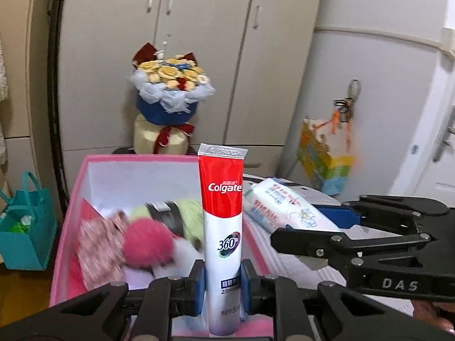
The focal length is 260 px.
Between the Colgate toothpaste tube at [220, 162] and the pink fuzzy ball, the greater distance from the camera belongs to the pink fuzzy ball.
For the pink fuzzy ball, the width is 5.6 cm.
